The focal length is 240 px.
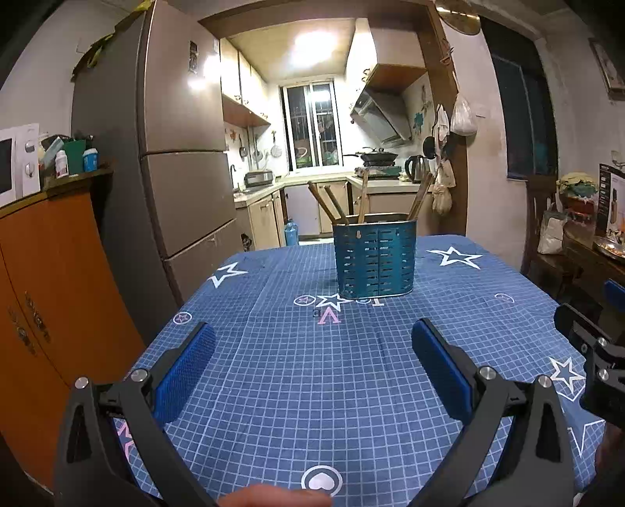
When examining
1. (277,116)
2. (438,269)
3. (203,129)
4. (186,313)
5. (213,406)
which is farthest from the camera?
(277,116)

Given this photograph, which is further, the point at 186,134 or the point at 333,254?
the point at 186,134

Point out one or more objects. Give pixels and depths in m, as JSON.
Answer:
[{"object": "fridge", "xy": [176, 136], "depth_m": 0.676}, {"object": "blue grid tablecloth", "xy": [312, 390], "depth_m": 0.256}, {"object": "slotted blue holder", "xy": [373, 256], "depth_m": 0.404}]

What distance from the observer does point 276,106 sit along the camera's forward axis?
2.906 m

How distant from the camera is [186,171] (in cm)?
75.5

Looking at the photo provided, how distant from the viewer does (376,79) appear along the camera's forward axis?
147.0 centimetres

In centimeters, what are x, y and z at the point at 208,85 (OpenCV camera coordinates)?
(-49.1, -80.5, 81.7)

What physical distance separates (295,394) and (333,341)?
107 mm

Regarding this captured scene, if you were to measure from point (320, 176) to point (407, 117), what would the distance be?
4.718 feet

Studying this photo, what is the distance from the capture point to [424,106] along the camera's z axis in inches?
55.72

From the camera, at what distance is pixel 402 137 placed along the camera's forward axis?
187.8cm

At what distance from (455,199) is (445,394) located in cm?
152.3

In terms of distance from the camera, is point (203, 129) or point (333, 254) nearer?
point (333, 254)

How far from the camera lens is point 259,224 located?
71.09 inches

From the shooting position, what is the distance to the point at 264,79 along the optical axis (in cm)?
260.4

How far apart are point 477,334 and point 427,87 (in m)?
1.776

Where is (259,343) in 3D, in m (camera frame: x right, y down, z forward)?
(-0.085, 0.131, 0.348)

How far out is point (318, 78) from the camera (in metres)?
2.744
